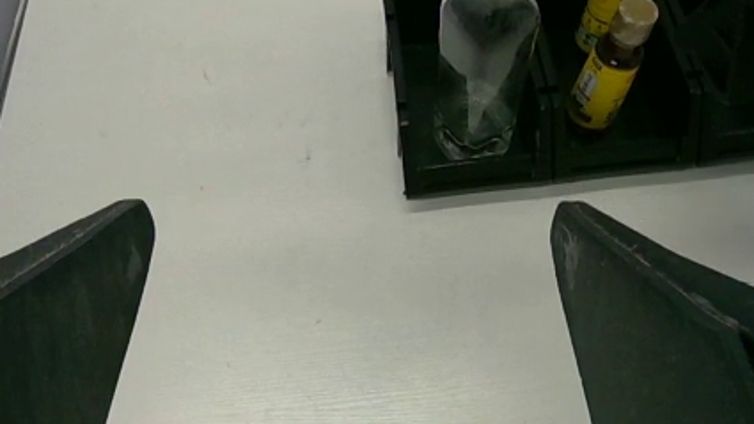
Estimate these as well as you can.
[request] Jaw opening for the yellow label at (600, 91), in centimeters? Tell me briefly.
[reply] About 4.0 cm across.
[request] Could you estimate how far the black plastic three-compartment tray is from the camera, in centimeters? Tell me briefly.
[reply] It's 57.7 cm away.
